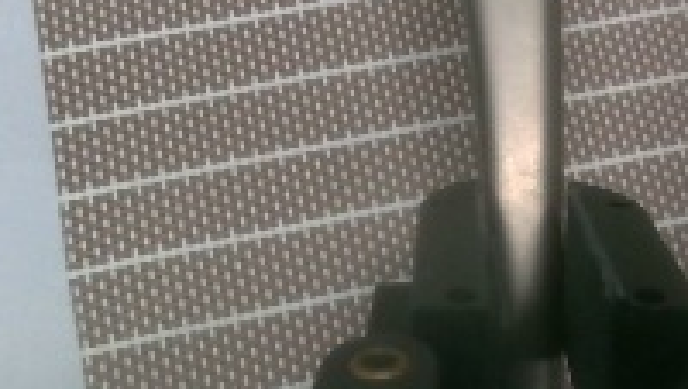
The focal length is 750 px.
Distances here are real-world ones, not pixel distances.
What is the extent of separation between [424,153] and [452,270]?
4.8 centimetres

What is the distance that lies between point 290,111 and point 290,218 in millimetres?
18

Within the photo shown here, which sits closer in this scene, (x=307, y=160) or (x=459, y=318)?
(x=459, y=318)

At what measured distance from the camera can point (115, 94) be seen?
0.436 ft

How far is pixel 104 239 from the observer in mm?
129

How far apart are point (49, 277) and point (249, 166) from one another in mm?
36

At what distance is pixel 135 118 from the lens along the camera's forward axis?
5.20 inches

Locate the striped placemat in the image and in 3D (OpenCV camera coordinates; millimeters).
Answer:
[239, 46], at (-17, -25, 133)

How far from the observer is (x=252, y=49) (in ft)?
0.436

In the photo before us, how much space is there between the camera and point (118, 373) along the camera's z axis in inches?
4.92

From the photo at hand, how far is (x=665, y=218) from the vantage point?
122mm

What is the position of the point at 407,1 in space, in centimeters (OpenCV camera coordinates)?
(1.2, -3.4, 13.2)

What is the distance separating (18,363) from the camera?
126 mm

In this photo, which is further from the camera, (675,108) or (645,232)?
(675,108)

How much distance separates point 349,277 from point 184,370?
30mm

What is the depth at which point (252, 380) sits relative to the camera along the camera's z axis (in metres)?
0.123

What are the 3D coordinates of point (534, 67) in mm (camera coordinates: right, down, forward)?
(25, -17, 95)

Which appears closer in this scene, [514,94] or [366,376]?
[366,376]
